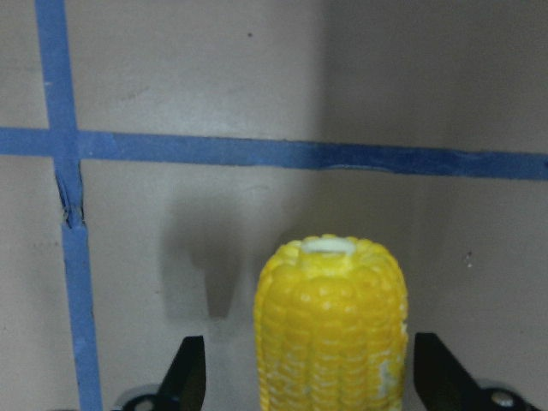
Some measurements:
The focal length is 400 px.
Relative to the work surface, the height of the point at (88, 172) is 0 mm.
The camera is 142 mm above the work surface.
